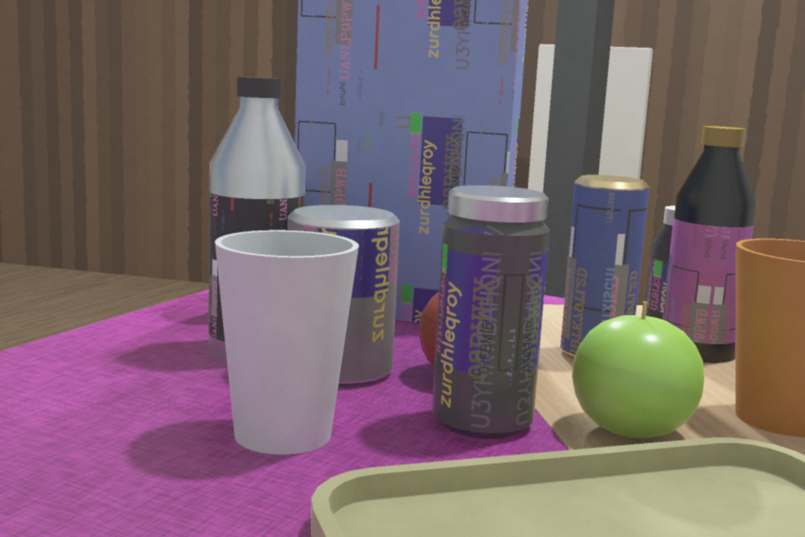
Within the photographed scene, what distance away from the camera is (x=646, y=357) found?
0.514 meters

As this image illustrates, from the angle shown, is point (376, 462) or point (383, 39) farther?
point (383, 39)

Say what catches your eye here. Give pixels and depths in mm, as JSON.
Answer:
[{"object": "jar", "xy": [490, 310], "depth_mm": 513}, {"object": "cup", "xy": [284, 334], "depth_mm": 478}]

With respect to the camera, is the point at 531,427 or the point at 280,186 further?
the point at 280,186

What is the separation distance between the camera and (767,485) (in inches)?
19.03

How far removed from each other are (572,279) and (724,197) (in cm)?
12.5

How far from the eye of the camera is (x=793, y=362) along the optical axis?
548mm

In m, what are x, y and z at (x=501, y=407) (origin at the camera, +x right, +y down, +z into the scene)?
(0.056, 0.078, 0.525)

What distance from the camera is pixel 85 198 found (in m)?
4.271

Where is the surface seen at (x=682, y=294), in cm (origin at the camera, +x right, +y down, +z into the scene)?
(21.0, 1.9, 70.1)

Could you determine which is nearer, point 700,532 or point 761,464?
point 700,532

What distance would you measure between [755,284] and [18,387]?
1.489 ft

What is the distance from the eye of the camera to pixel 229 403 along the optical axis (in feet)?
1.871

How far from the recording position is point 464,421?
529 mm

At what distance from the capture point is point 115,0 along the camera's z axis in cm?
405.7

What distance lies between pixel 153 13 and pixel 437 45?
3.611 meters

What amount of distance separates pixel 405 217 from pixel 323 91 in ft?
0.395

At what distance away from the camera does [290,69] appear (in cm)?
395.8
